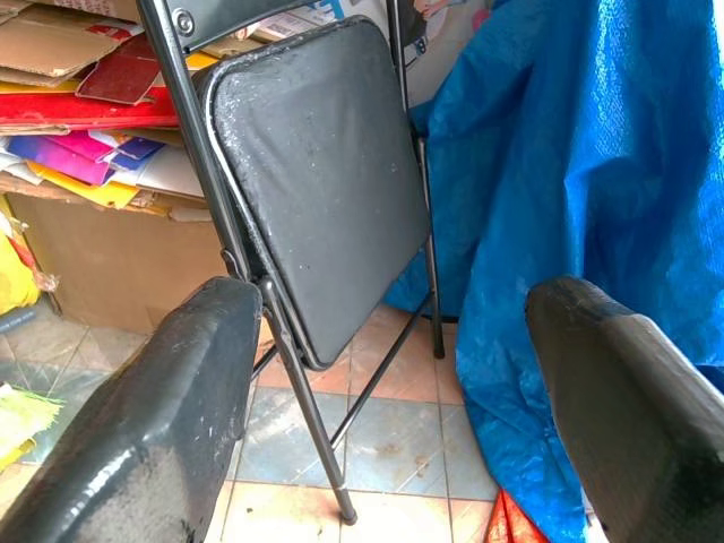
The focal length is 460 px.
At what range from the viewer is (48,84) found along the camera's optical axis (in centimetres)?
44.5

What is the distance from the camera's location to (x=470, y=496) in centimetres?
79.7

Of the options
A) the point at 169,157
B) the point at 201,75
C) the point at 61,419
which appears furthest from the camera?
the point at 61,419

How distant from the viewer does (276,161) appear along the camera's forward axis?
0.49 meters

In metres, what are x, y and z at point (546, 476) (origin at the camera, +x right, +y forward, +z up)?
(0.315, 0.785, -0.365)

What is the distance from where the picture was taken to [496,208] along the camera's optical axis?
0.73 metres

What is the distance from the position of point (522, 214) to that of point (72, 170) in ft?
1.93

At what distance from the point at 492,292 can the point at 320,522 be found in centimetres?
47.5

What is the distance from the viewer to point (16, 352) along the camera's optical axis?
87.5cm

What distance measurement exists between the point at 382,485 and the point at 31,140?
0.71 m

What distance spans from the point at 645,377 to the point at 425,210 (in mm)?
747

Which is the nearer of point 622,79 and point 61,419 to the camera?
point 622,79

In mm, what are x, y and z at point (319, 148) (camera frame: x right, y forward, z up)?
(-52, 543, 137)

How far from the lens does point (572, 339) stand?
8.0cm

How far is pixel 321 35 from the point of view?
1.750 feet

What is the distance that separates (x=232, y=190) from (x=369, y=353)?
0.60m

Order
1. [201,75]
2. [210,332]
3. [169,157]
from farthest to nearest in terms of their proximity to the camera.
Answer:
[169,157]
[201,75]
[210,332]

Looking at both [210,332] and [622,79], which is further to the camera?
[622,79]

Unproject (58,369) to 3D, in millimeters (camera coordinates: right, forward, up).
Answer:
(-577, 861, -198)

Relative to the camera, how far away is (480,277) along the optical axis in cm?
80.0

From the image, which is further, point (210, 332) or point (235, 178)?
point (235, 178)

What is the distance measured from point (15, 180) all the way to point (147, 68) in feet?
0.64

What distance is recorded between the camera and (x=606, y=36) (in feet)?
1.64
